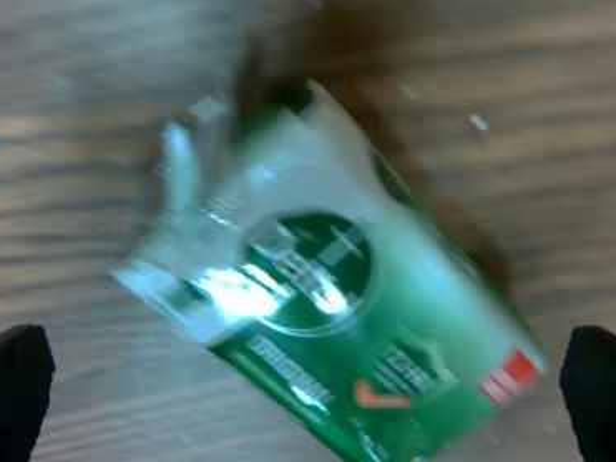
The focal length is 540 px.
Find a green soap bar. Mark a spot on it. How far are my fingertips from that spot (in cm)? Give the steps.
Where the fingertips would meet: at (297, 358), depth ~ 9.5 cm
Green soap bar: at (327, 289), depth ~ 10.5 cm
Forward = object depth - fingertip depth = 10.5 - 9.5 = 1.0 cm
Right of the fingertips ~ 0.6 cm
Down from the fingertips ~ -1.0 cm
Distance = sqrt(forward**2 + right**2 + down**2) = sqrt(1.0**2 + 0.6**2 + (-1.0)**2) = 1.5 cm
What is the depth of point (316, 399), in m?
0.12
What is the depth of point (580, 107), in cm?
12.6
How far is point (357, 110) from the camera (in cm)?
12.4
